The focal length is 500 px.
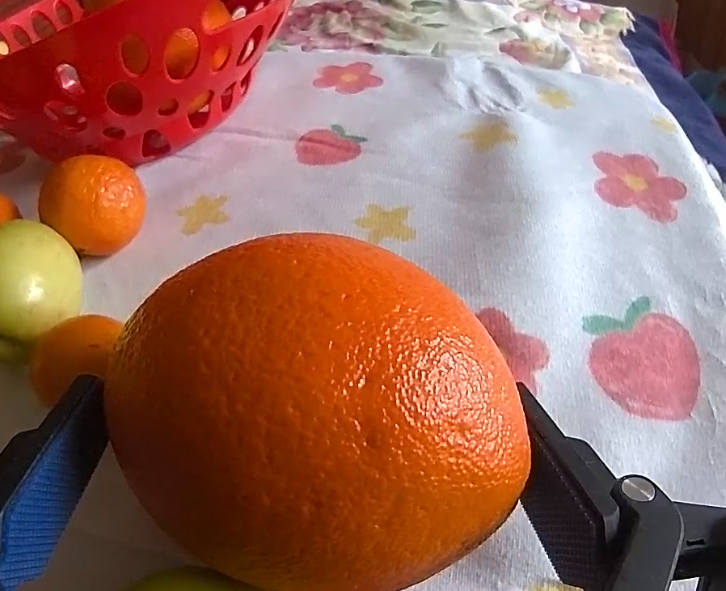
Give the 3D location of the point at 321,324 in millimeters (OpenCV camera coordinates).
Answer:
(-6, 4, 76)

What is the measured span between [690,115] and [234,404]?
1.016 m

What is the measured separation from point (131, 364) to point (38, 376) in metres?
0.074

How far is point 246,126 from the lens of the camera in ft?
0.820

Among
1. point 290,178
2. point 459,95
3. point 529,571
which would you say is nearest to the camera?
point 529,571

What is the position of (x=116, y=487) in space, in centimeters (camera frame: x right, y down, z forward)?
(-7.2, 6.0, 12.9)

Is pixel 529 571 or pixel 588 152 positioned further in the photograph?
pixel 588 152

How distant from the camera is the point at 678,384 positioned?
14.8 cm

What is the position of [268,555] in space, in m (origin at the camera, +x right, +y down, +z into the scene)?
(-0.014, 0.043, 0.073)

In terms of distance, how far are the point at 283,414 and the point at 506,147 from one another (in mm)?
202

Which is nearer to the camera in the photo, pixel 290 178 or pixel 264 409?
pixel 264 409

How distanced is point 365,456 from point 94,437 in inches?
2.46

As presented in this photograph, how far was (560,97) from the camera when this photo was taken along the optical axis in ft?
0.879

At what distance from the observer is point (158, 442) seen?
2.97 inches

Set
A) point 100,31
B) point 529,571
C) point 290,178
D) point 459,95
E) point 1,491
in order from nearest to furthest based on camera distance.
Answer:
point 1,491
point 529,571
point 100,31
point 290,178
point 459,95

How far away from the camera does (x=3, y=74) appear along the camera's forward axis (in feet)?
0.438

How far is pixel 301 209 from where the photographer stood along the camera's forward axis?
207 millimetres

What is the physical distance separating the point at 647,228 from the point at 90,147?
257mm

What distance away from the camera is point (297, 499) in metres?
0.070

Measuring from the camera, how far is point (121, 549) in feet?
0.384

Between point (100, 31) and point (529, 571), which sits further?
point (100, 31)

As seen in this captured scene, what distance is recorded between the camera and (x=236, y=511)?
7.2 centimetres

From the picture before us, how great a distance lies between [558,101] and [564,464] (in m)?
0.246
